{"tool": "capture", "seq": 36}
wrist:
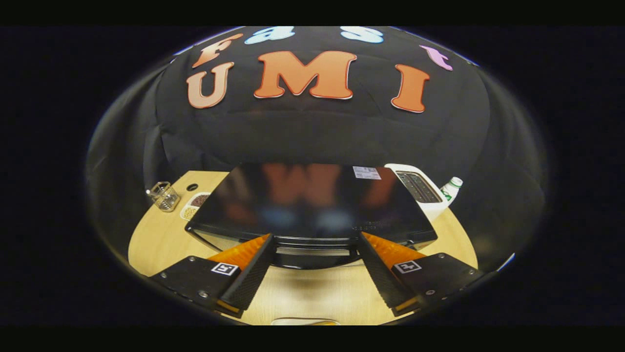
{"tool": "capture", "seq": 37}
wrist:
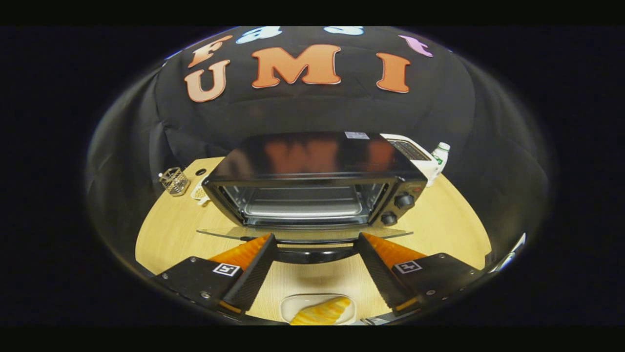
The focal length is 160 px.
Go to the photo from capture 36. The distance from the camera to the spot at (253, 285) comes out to 78 mm.
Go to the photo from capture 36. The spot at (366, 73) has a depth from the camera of 425 mm.
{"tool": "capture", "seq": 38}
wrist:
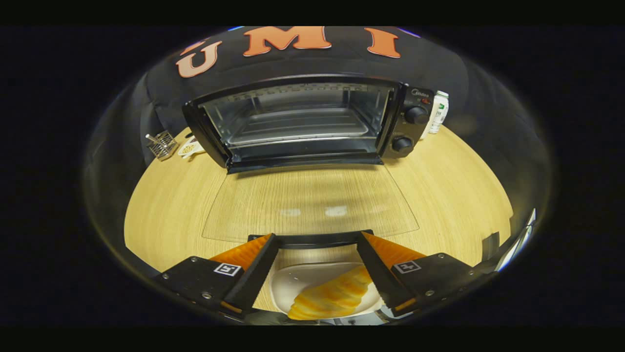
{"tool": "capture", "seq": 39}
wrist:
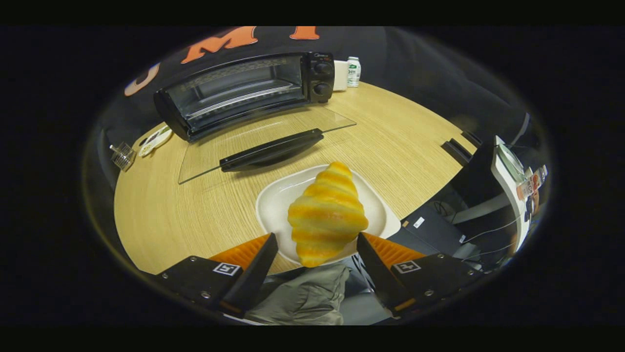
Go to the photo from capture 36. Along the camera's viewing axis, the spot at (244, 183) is 277 mm out.
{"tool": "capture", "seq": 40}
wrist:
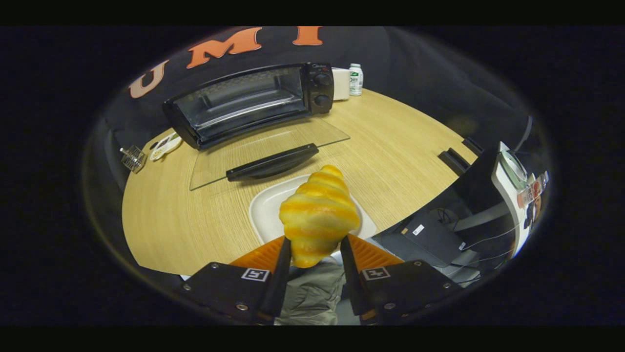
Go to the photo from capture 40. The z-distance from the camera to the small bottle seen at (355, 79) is 486 mm.
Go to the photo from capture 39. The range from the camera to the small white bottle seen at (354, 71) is 458 mm.
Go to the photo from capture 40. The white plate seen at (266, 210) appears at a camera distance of 239 mm.
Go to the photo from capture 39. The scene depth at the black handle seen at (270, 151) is 206 mm.
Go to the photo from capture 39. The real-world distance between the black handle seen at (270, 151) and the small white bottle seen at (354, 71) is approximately 550 mm.
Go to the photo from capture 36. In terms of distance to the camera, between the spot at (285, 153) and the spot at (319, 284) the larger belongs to the spot at (285, 153).
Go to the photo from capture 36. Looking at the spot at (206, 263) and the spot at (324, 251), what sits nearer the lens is the spot at (206, 263).
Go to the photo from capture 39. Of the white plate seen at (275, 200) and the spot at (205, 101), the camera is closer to the white plate seen at (275, 200).
